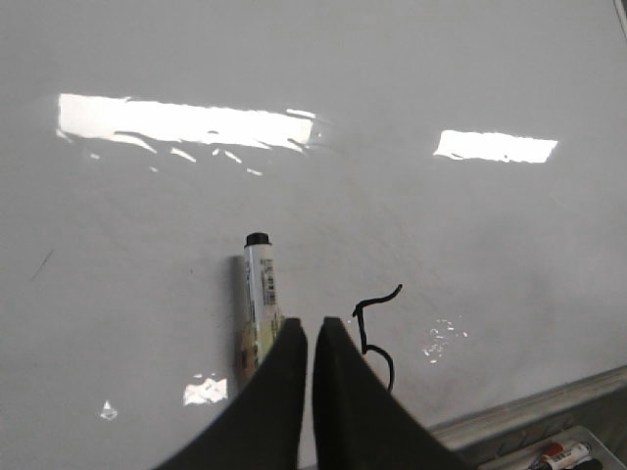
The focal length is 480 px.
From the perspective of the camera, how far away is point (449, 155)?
0.403 m

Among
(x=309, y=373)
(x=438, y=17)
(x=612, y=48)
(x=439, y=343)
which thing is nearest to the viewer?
(x=309, y=373)

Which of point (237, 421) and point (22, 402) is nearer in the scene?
point (237, 421)

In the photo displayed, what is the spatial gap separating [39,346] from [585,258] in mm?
454

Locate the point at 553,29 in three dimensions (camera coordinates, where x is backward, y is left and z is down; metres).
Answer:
(-0.528, -0.259, -0.201)

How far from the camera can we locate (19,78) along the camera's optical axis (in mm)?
247

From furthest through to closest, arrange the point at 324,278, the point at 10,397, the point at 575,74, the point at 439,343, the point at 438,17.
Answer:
the point at 575,74
the point at 438,17
the point at 439,343
the point at 324,278
the point at 10,397

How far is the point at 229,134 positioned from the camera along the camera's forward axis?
0.984 feet

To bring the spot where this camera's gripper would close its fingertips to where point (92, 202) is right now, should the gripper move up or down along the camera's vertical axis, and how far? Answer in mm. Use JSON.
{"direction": "up", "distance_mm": 40}

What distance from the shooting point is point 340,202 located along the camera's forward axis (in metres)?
0.333

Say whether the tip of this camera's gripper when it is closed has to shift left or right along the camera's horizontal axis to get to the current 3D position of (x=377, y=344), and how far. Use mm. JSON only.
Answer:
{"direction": "right", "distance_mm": 43}

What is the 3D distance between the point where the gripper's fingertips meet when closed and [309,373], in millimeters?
169

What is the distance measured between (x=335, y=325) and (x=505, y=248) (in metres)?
0.341

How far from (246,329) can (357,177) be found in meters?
0.140

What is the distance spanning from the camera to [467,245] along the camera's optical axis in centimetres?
38.9

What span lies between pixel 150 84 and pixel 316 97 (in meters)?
0.115

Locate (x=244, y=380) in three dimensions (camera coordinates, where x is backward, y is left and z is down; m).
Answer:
(-0.267, 0.038, 0.091)

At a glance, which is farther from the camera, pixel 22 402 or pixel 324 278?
pixel 324 278

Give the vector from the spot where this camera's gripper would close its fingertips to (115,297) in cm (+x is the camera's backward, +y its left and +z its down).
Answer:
(-12.9, 10.0, 0.8)

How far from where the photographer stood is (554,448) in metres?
0.560

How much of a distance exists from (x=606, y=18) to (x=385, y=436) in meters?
0.703

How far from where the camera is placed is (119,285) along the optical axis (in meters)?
0.248

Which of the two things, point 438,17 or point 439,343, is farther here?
point 438,17

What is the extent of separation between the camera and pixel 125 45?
10.95 inches

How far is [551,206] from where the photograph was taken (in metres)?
0.458

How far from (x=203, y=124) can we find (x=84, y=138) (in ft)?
0.218

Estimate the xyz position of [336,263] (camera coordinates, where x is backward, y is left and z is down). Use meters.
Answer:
(-0.319, -0.015, 0.032)
